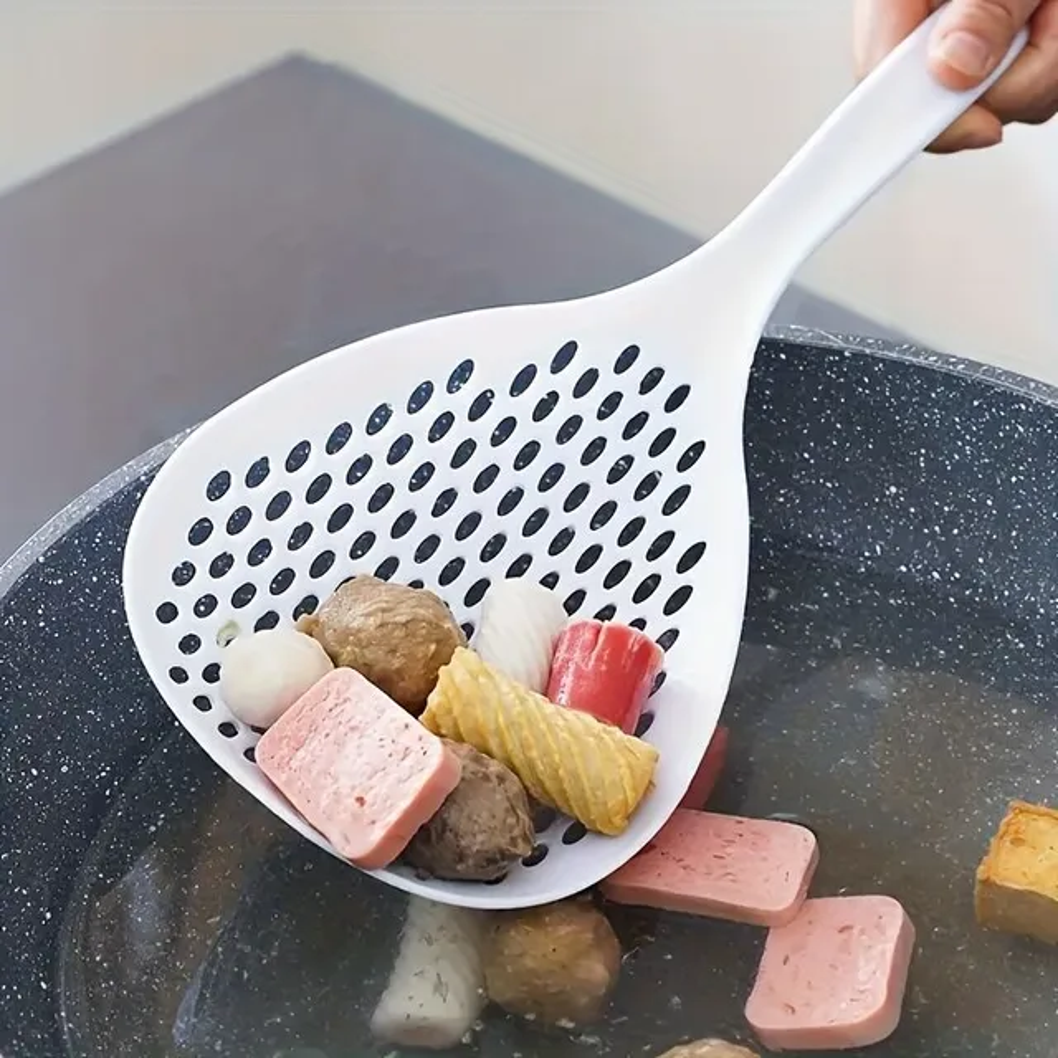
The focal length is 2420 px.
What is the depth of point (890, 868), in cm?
63.6
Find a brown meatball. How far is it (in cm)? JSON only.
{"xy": [387, 637], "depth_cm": 62.0}
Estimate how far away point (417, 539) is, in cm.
65.9
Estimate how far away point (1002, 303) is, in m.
0.848
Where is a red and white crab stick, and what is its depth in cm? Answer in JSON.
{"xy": [604, 671], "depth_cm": 62.1}
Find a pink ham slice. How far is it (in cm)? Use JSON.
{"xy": [721, 868], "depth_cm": 61.7}
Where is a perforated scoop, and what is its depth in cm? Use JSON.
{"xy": [514, 473], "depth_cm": 66.3}
